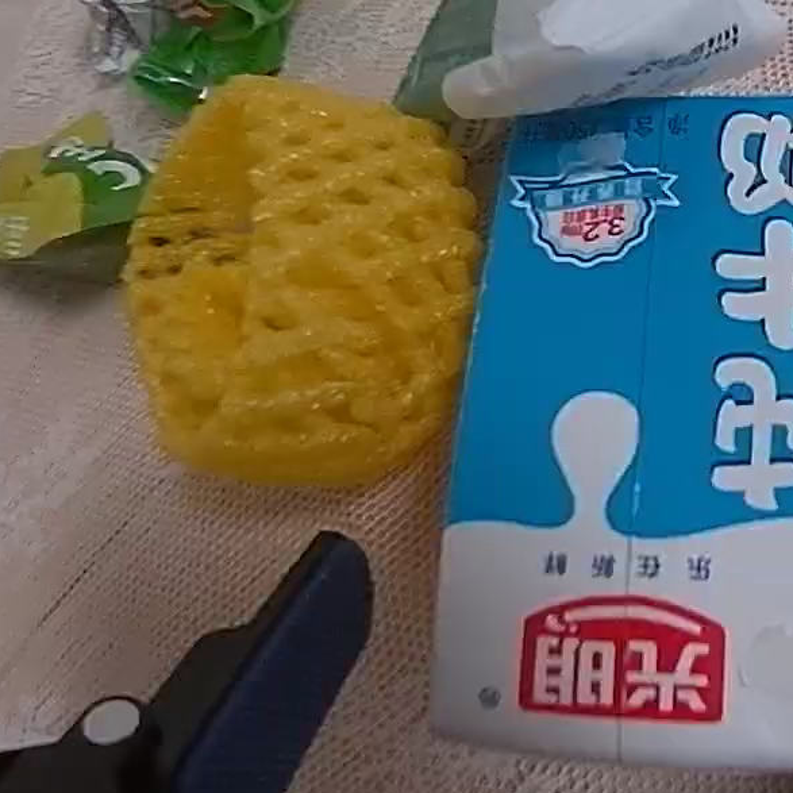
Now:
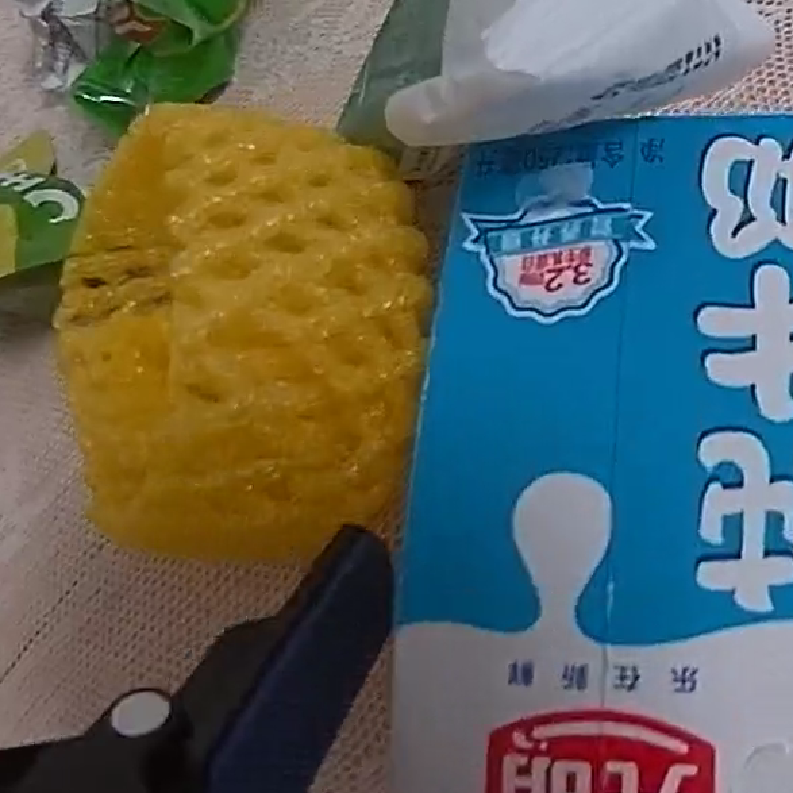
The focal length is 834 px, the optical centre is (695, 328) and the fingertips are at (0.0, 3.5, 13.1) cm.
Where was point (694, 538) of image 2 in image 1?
[710, 447]
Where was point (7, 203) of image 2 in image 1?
[71, 171]
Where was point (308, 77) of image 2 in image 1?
[357, 65]
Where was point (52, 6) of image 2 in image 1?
out of view
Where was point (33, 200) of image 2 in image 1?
[96, 169]
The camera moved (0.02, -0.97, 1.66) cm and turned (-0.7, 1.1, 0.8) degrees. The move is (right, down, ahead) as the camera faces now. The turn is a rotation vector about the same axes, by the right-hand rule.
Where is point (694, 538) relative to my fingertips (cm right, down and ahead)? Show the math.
Match in image 1: (710, 447)
Lens distortion: small
Corrected for the turn = (710, 447) rotated by (0.7, -1.1, -0.8) degrees = (696, 436)
Disparity in y = 436 - 538 = -102 px
Pixels from centre = 436 - 328 = 108 px
Depth = (focal length · move down - pixels from centre · move ahead) / disparity = (834 · (-0.97) - 108 · 1.66) / (-102) = (-808.98 - 179.28) / (-102) = -988.26 / (-102) = 9.7 cm
Right of the camera = (x - centre x) · depth / focal length = (694 - 695) · 9.7 / 834 = 0.0 cm
Down from the camera = (y - centre y) · depth / focal length = (538 - 328) · 9.7 / 834 = 2.4 cm
From the fingertips = (right, down, depth) - fingertips = (0.0, 2.4, 9.7) - (0.0, 3.5, 13.1) = (0.0, -1.1, -3.4) cm
Between the fingers? no
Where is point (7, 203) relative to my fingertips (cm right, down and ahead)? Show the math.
Match in image 1: (71, 171)
Lens distortion: too large to triangulate
Depth ≈ 14.0 cm
Right of the camera ≈ -15.7 cm
Down from the camera ≈ -2.9 cm
From the fingertips = (right, down, depth) - fingertips = (-15.7, -2.9, 14.0) - (0.0, 3.5, 13.1) = (-15.7, -6.4, 0.9) cm
Between the fingers? no
